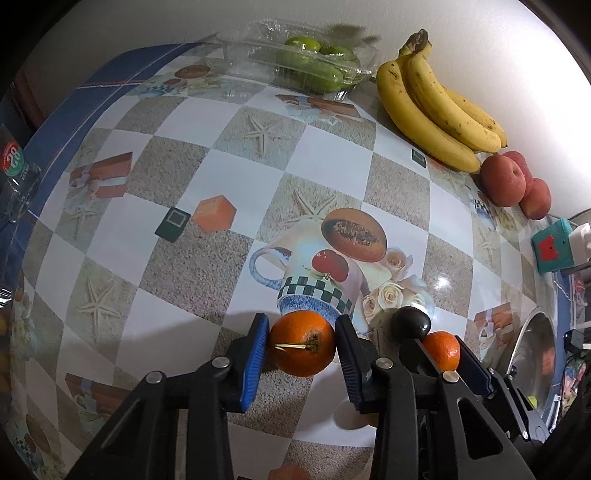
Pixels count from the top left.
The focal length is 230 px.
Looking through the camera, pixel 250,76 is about 0.206 m away.
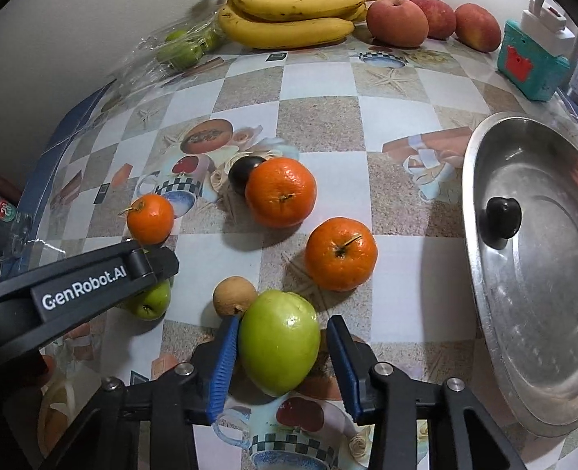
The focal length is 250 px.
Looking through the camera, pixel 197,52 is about 0.258 m away.
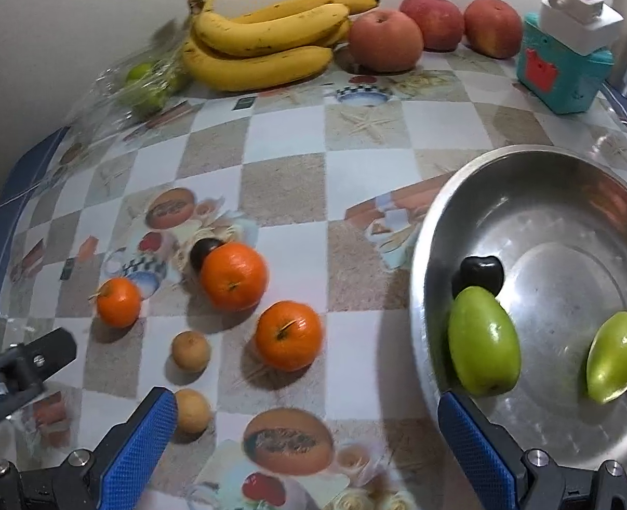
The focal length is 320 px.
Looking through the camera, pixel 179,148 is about 0.280 m away.
